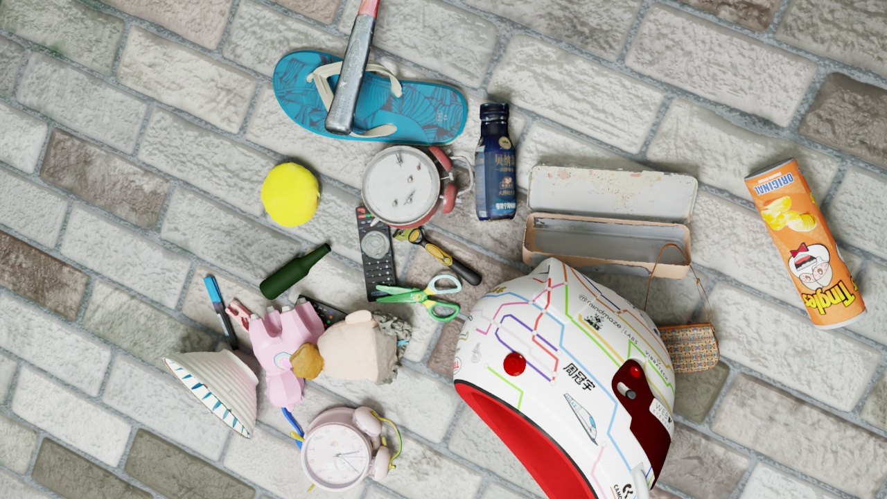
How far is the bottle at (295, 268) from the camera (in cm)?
95.0
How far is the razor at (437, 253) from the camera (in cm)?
91.3
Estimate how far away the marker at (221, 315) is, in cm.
99.1
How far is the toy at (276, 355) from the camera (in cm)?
94.3
